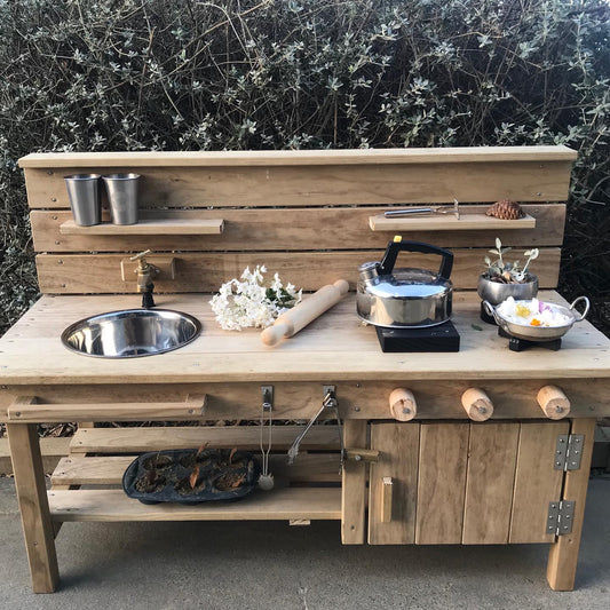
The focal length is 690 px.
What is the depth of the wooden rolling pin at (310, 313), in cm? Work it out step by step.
Edges: (262, 342), (348, 283)
Actual size ≈ 37.7 cm
Apparent size = sqrt((348 - 262)^2 + (342 - 283)^2) = 104 px
Depth = focal length * actual size / apparent size = 690 * 37.7 / 104 = 250.1 cm
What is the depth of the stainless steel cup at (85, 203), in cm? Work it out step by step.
Edges: (82, 174), (82, 226)
Actual size ≈ 20.5 cm
Apparent size = 226 - 174 = 52 px
Depth = focal length * actual size / apparent size = 690 * 20.5 / 52 = 272.0 cm
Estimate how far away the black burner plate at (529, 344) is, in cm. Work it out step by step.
Edges: (498, 334), (561, 346)
Actual size ≈ 21.4 cm
Apparent size = sqrt((561 - 498)^2 + (346 - 334)^2) = 64 px
Depth = focal length * actual size / apparent size = 690 * 21.4 / 64 = 230.7 cm
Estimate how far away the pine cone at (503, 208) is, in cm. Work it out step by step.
Edges: (485, 213), (524, 213)
Actual size ≈ 15.3 cm
Apparent size = 524 - 485 = 39 px
Depth = focal length * actual size / apparent size = 690 * 15.3 / 39 = 270.7 cm
